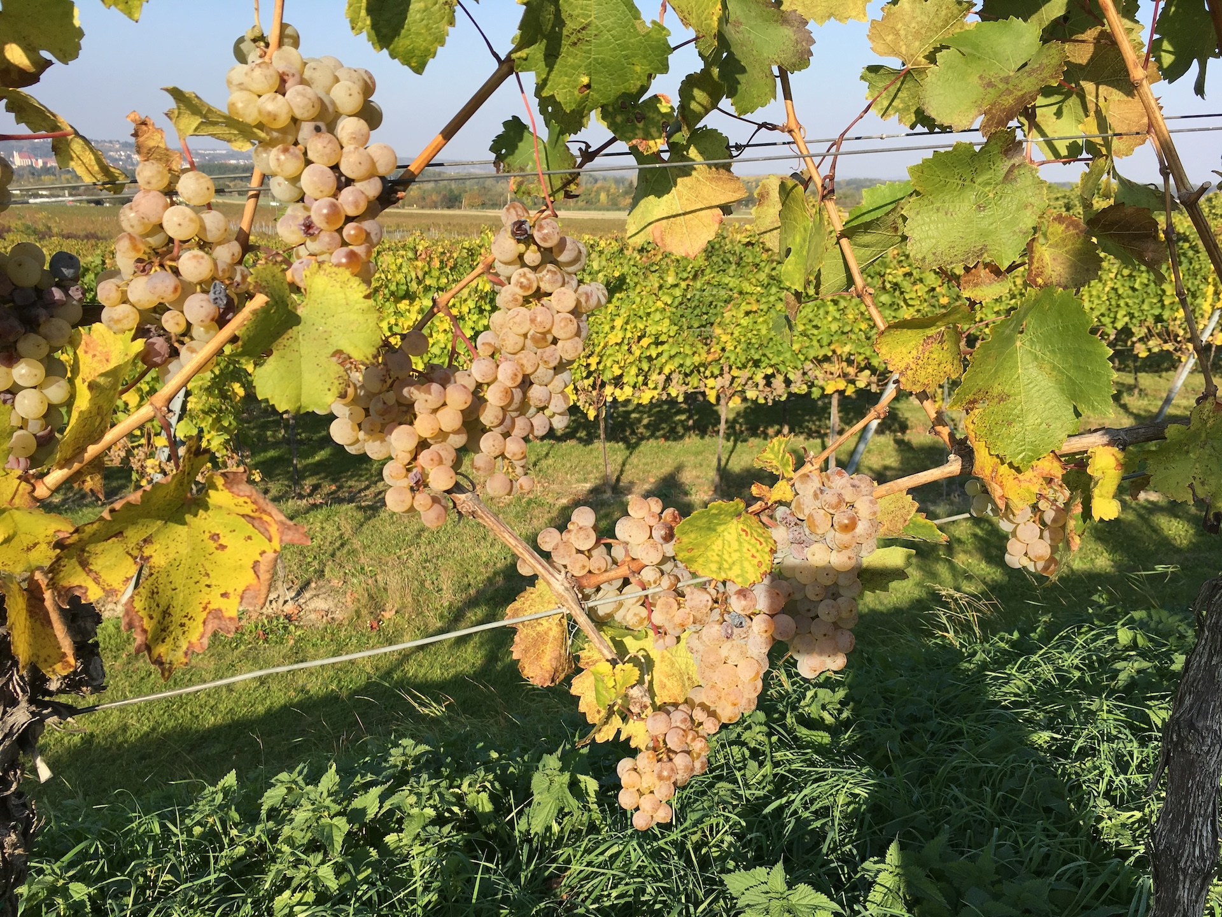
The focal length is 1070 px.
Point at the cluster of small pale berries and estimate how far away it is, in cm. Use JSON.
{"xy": [316, 151], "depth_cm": 47.1}
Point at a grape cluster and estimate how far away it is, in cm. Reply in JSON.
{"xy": [470, 395], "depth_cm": 54.8}
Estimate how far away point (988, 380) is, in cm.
60.0
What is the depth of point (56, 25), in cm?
48.4
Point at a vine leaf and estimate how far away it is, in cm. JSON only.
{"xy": [179, 558], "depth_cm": 50.1}
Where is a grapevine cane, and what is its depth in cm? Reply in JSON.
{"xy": [849, 255], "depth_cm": 71.7}
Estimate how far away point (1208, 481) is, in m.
0.623
